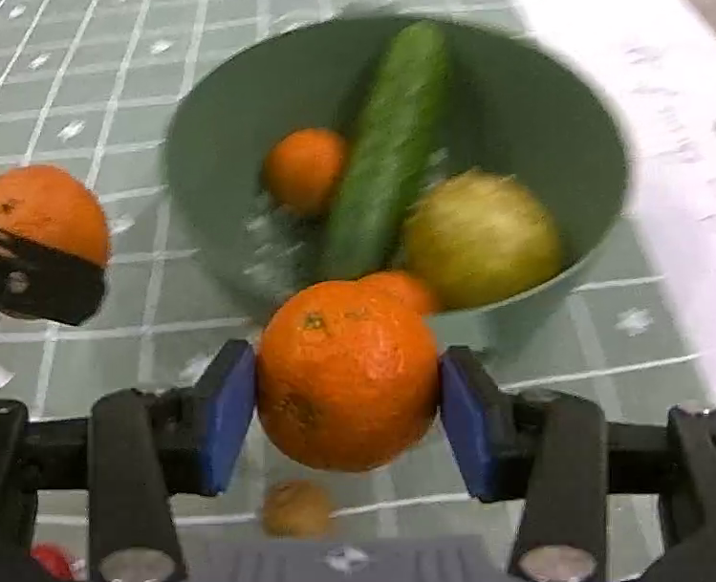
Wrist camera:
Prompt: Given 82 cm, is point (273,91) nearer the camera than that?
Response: Yes

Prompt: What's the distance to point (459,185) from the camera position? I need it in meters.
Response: 0.291 m

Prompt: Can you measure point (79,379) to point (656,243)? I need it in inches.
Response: 11.3 in

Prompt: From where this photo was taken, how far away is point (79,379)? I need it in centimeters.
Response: 30.5 cm

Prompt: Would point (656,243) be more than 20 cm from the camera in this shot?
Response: Yes

